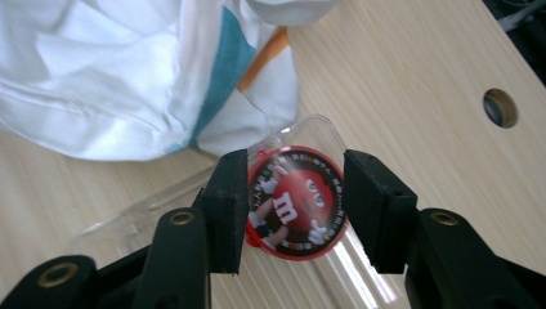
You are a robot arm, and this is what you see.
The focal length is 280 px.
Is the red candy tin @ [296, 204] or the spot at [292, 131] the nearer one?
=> red candy tin @ [296, 204]
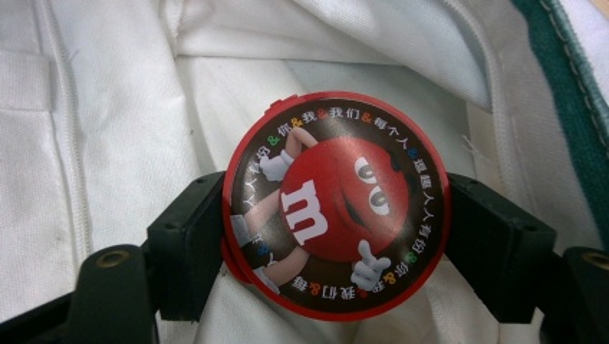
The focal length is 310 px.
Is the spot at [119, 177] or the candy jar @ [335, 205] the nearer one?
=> candy jar @ [335, 205]
